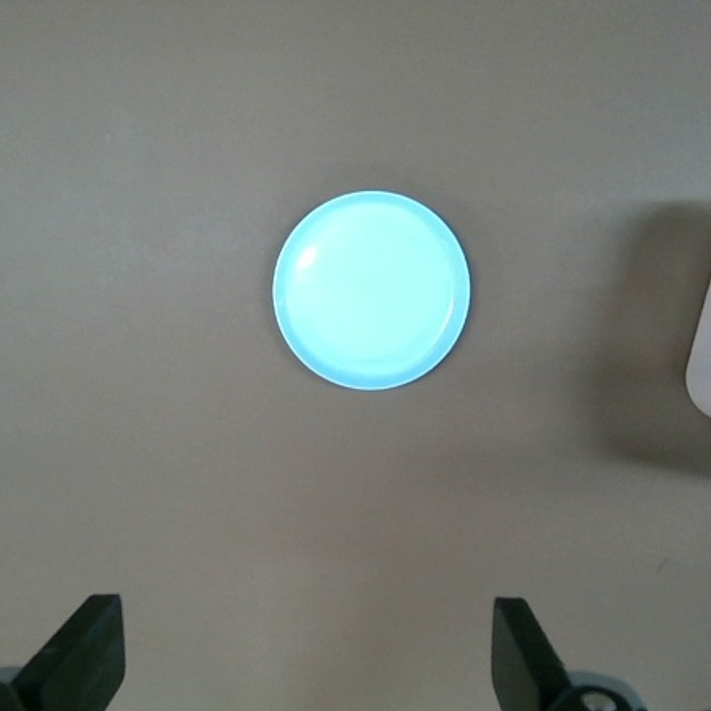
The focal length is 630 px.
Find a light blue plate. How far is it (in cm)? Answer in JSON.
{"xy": [371, 284], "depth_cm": 60.2}
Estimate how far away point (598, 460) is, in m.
0.632
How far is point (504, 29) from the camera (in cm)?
56.8
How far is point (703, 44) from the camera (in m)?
0.565
